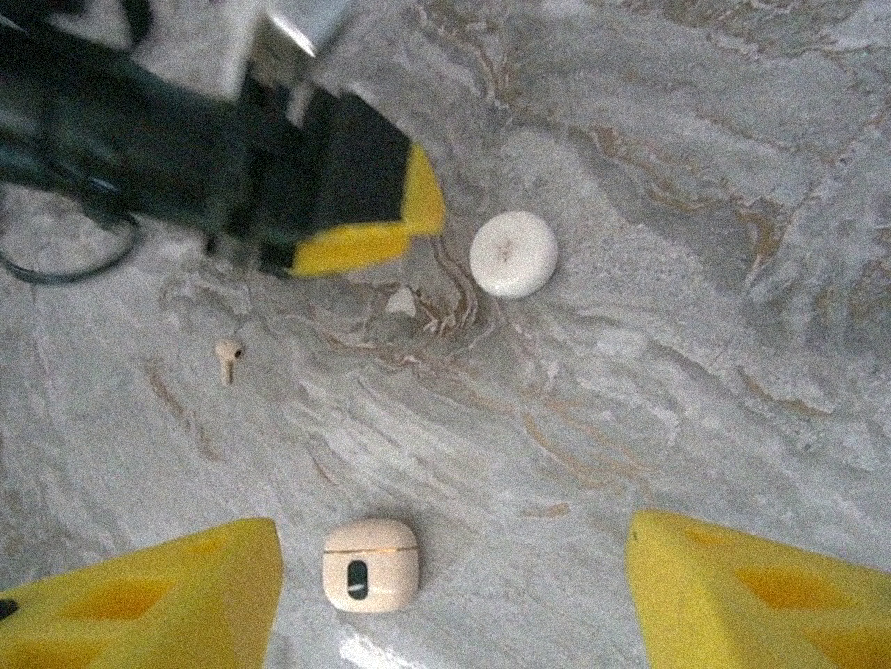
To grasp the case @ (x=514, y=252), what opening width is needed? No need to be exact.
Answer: Close to 49 mm.
